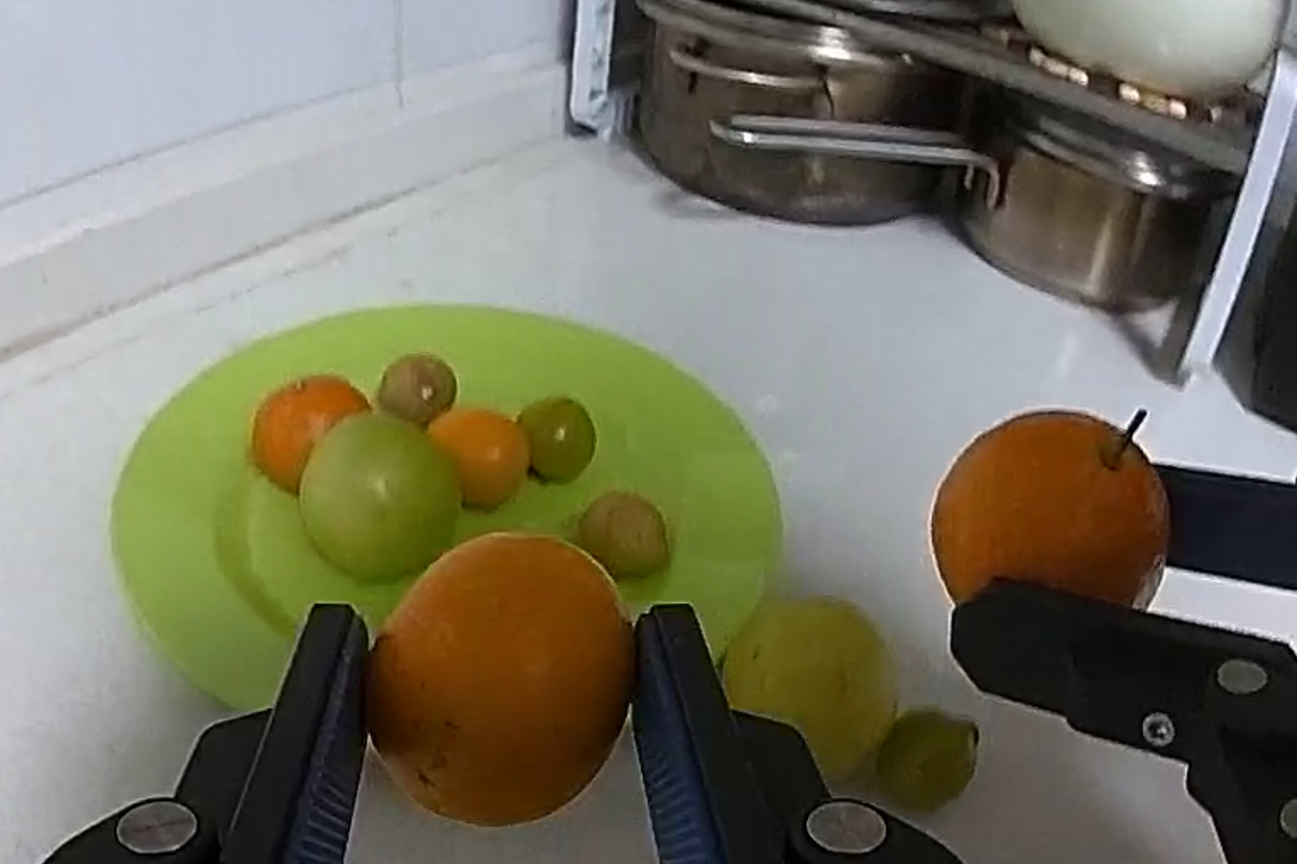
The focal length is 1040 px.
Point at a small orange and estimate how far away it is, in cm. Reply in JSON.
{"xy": [506, 658], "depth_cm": 10.6}
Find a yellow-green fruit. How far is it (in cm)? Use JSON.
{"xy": [807, 658], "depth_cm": 25.0}
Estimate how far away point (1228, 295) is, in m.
0.396
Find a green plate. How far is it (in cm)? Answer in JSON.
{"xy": [224, 575], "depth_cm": 31.1}
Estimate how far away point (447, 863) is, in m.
0.244
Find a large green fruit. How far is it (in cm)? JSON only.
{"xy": [374, 499], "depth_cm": 30.3}
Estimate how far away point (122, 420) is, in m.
0.392
